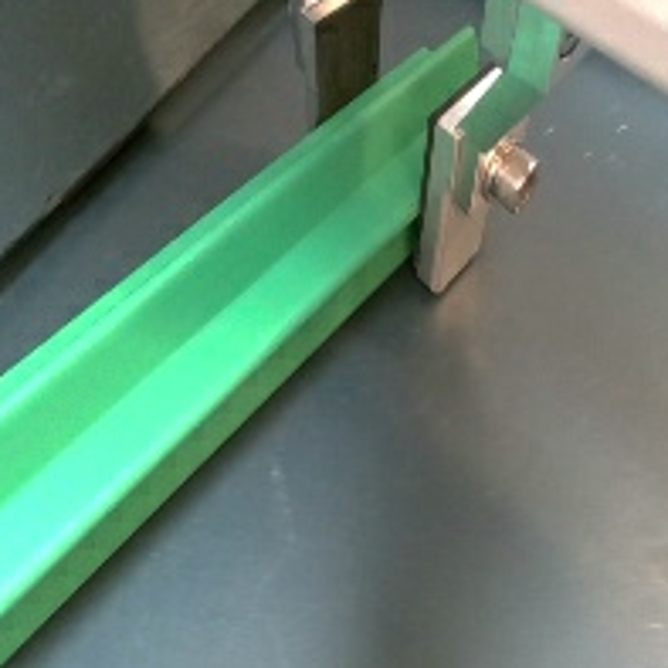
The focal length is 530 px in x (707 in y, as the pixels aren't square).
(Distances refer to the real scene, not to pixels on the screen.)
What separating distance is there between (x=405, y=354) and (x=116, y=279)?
80 millimetres

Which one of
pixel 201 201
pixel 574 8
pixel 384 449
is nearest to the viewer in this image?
pixel 574 8

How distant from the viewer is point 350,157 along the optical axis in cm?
13.7

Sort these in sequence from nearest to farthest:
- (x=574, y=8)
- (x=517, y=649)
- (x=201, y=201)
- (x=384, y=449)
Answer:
(x=574, y=8) < (x=517, y=649) < (x=384, y=449) < (x=201, y=201)

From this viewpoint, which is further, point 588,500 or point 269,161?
point 269,161

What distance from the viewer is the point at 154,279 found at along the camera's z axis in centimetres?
11.2

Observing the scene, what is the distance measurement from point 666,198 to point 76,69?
7.00 inches

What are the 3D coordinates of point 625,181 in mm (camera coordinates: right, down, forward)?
(90, -35, 157)

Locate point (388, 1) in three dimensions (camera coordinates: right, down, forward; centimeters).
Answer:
(2.2, -10.0, 20.8)

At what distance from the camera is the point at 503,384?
0.127 meters

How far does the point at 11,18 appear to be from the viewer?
147 millimetres

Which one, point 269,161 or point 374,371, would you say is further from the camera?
point 269,161

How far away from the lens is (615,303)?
0.448 feet

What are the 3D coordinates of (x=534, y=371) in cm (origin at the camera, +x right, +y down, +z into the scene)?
(4.9, 0.7, 12.9)

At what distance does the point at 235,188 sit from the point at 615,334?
111 mm

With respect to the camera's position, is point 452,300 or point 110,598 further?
point 452,300

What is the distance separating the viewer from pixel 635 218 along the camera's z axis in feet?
0.492

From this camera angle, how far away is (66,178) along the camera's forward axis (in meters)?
0.154

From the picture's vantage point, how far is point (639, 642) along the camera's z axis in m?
0.100

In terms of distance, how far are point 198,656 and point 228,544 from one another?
0.055ft

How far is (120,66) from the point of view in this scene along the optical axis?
0.538 ft

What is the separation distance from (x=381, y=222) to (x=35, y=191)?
9.6 centimetres

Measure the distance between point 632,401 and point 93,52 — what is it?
6.54 inches
